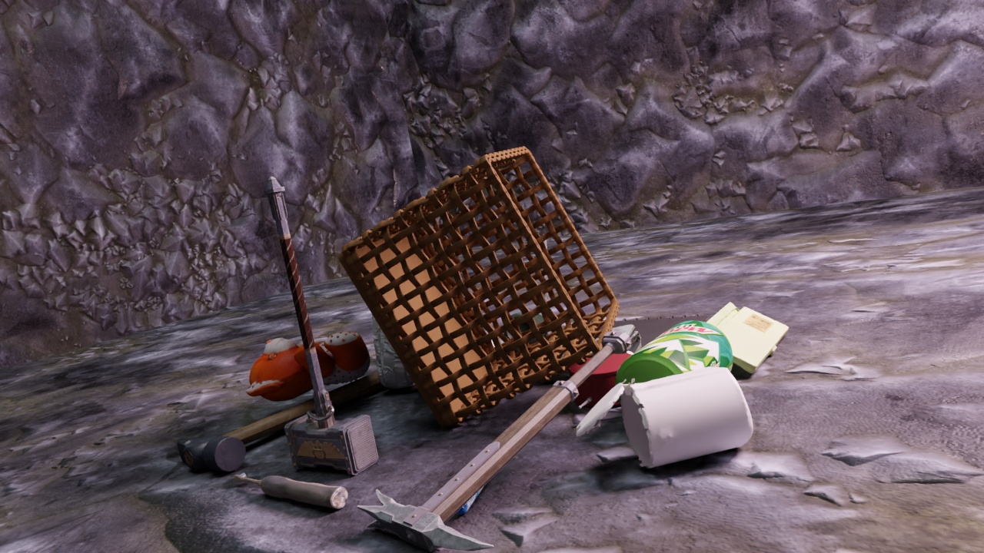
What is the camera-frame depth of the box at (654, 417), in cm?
63.5
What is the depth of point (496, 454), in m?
0.639
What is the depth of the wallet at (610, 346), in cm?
96.2
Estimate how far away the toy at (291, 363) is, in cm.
101.5
